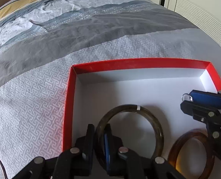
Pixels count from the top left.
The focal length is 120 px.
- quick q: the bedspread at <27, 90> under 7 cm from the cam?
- No
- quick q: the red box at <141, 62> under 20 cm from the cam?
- Yes
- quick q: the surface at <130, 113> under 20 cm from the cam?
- Yes
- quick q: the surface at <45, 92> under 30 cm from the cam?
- Yes
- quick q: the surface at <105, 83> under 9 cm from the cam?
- No
